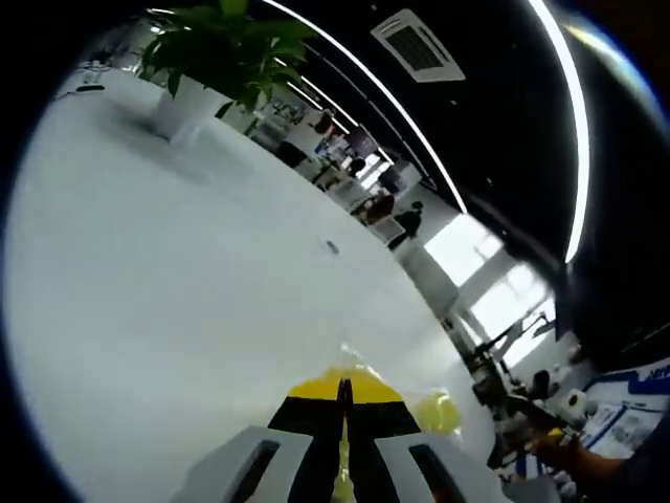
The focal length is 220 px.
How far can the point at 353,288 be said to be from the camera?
1.467ft

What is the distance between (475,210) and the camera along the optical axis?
5.069 meters

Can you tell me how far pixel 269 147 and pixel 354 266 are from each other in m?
2.787

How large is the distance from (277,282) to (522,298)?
510.0 centimetres

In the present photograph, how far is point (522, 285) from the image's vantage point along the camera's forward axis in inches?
145.07

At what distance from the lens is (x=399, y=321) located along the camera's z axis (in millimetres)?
521

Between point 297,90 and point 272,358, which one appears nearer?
point 272,358

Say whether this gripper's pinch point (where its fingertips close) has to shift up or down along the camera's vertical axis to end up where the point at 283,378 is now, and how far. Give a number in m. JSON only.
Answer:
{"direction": "down", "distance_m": 0.042}

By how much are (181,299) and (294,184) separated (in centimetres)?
64.6

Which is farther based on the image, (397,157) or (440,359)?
(397,157)

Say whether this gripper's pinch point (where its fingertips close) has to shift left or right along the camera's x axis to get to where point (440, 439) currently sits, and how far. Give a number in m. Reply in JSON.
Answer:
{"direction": "right", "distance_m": 0.031}

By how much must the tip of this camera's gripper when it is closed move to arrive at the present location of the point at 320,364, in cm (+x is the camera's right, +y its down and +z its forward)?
(-2.5, 4.7, 10.0)

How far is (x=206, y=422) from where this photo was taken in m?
0.096

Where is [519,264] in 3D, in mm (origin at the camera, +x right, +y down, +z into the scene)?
(3908, -202, 3881)

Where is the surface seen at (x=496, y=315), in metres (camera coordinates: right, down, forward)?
(3.184, 0.898, 3.863)

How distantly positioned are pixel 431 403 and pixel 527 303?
4890mm

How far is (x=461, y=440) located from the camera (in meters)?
0.307

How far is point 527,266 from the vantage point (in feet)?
12.256

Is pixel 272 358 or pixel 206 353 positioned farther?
pixel 272 358

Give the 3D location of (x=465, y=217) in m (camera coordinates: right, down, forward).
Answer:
(3.201, -1.509, 5.233)

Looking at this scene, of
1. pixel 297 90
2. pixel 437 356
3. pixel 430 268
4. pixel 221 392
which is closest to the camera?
pixel 221 392

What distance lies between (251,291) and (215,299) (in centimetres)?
5.0

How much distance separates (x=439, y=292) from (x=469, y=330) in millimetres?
1487

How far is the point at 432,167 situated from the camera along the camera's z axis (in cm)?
512.1

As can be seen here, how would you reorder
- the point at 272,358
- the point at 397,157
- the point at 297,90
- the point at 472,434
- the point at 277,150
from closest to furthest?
the point at 272,358 < the point at 472,434 < the point at 277,150 < the point at 297,90 < the point at 397,157

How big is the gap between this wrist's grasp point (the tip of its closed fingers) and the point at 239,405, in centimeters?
8.6

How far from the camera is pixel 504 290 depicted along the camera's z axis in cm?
395.2
